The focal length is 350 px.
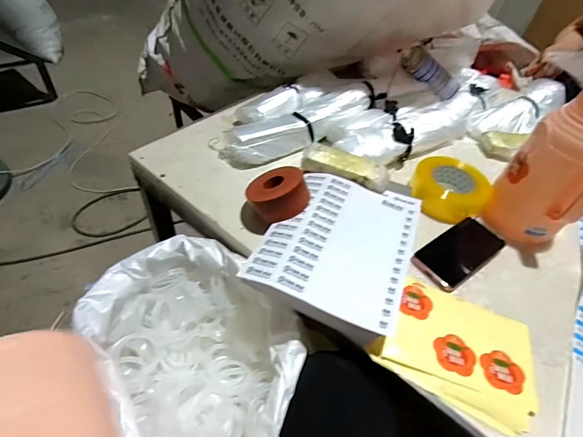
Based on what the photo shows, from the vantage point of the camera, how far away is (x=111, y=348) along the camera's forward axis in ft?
1.638

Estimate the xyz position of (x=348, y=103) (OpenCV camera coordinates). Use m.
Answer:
(0.124, -0.249, 0.754)

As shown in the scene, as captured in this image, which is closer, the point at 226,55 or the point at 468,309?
the point at 468,309

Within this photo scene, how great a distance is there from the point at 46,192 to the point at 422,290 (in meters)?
1.476

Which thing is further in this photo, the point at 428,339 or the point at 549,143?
the point at 549,143

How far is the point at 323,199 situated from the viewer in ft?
1.900

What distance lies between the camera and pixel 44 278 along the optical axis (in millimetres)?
1134

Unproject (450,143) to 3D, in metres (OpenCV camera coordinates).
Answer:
(0.363, -0.170, 0.795)

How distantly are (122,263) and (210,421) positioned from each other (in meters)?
0.269

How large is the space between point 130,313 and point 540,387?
22.35 inches

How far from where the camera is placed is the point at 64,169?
144.2 cm

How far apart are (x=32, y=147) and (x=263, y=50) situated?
3.709 ft

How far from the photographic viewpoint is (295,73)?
0.920m

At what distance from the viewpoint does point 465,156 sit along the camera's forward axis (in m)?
0.797

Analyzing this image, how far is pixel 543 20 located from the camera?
1.969 metres

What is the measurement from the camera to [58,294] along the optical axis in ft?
3.514

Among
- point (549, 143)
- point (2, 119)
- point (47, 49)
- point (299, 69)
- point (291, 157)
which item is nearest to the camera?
point (549, 143)

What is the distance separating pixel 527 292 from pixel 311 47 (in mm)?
698

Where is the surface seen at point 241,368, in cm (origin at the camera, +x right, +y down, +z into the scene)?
(-8.0, 24.2, 56.0)

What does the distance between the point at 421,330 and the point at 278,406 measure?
21.5cm

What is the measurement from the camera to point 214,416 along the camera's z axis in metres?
0.493

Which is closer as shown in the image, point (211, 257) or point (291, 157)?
point (211, 257)

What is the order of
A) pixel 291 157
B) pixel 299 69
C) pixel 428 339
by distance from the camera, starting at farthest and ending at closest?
pixel 299 69
pixel 291 157
pixel 428 339
